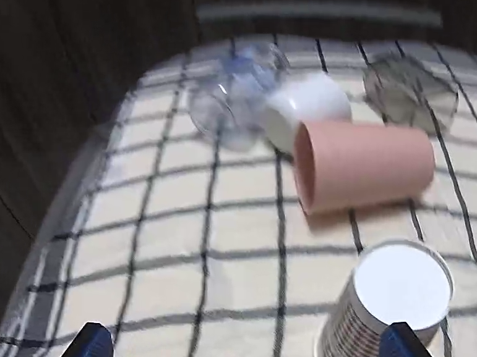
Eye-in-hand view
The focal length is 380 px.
Who is nearer to the camera, the pink cup @ column 344, row 164 or the white paper cup @ column 399, row 281?
The white paper cup
From the pink cup @ column 344, row 164, how far is the white paper cup @ column 399, row 281 in cm?
12.0 cm
What does the pink cup @ column 344, row 164 measure across in cm?
6.4 cm
